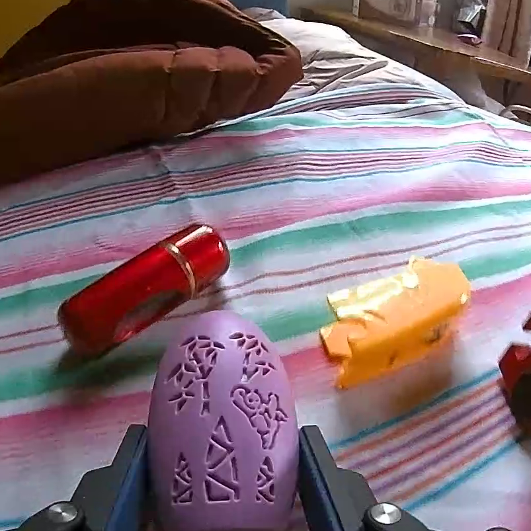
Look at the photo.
If the glossy red cylindrical case seen at 144,289 were pushed directly away from the centre of the photo, which way would it move in the image, right or left?
Answer: left
If the glossy red cylindrical case seen at 144,289 were slid straight up to the top edge of the photo, would it still be in the right half?
Answer: no
